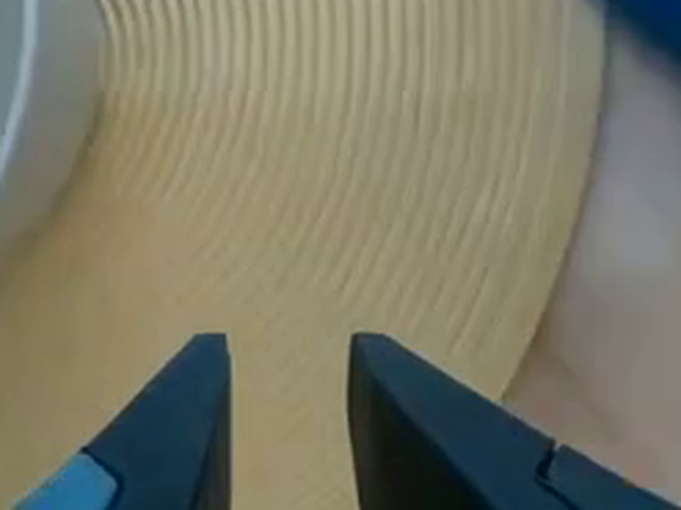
Input: what depth is pixel (472,213) at
Use inches.
Output: about 9.3 inches
Input: Tell me how far into the scene pixel (108,321) sits, measured from the camera. Use inches.
Output: about 10.9 inches
Input: So is pixel (679,299) further from the camera than 18 inches, would you say?
Output: no
Input: Give an estimate of the distance between pixel (164,406) and pixel (194,442). Use inches.
Output: about 0.4 inches
Input: Which lies at the greater depth: pixel (194,442) or pixel (133,117)?
Output: pixel (133,117)
Input: hey which is further back, pixel (164,406) or pixel (572,183)
Output: pixel (572,183)
